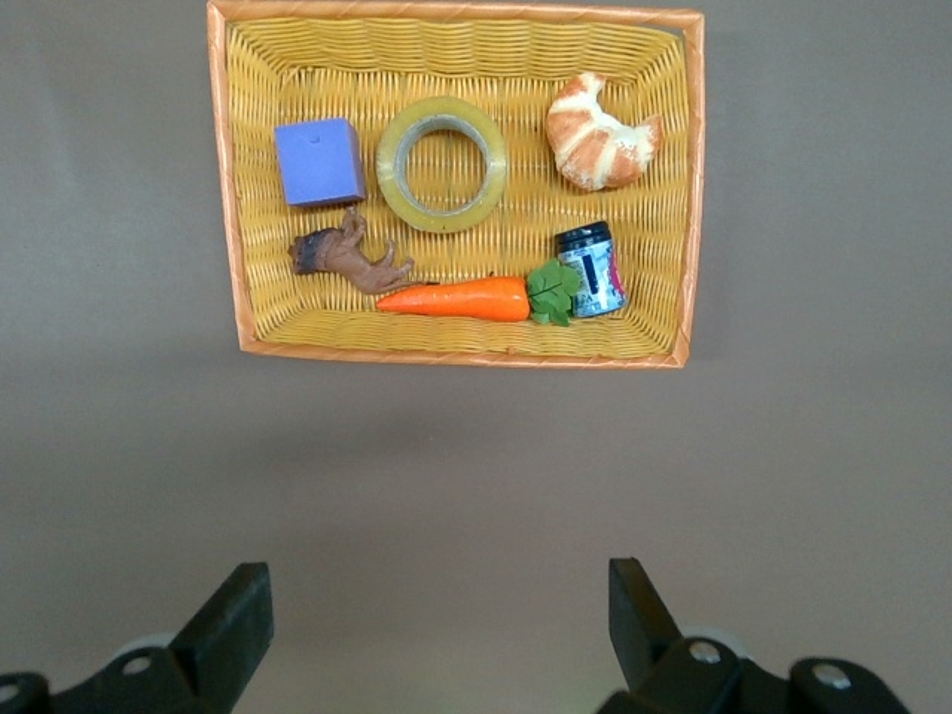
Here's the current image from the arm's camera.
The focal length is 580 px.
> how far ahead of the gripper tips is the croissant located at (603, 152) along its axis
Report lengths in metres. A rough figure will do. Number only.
0.34
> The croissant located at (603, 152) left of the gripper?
no
